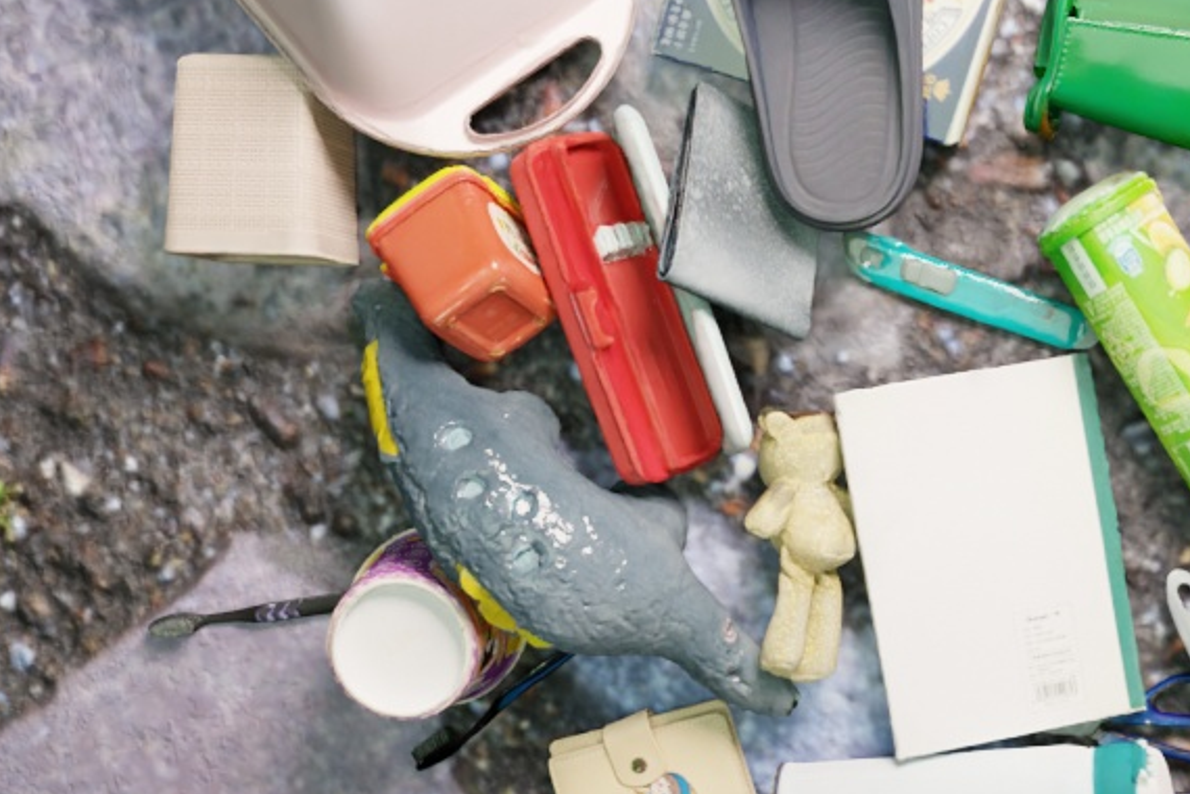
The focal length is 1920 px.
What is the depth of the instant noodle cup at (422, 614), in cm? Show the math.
Edge pixels: (368, 556), (494, 689)
Real size ≈ 10.6 cm
Apparent size = √((494 − 368)² + (689 − 556)²) = 183 px
Distance from the camera = focal length × real size / apparent size = 1920 × 10.6 / 183 = 111.2 cm
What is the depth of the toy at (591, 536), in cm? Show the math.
Edge pixels: (365, 388), (793, 709)
Real size ≈ 30.2 cm
Apparent size = √((793 − 365)² + (709 − 388)²) = 535 px
Distance from the camera = focal length × real size / apparent size = 1920 × 30.2 / 535 = 108.4 cm
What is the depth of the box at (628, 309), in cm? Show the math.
Edge pixels: (569, 132), (688, 472)
Real size ≈ 20.1 cm
Apparent size = √((688 − 569)² + (472 − 132)²) = 360 px
Distance from the camera = focal length × real size / apparent size = 1920 × 20.1 / 360 = 107.2 cm
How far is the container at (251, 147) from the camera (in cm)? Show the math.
Edge pixels: (261, 54), (261, 263)
Real size ≈ 11.9 cm
Apparent size = 263 − 54 = 209 px
Distance from the camera = focal length × real size / apparent size = 1920 × 11.9 / 209 = 109.3 cm
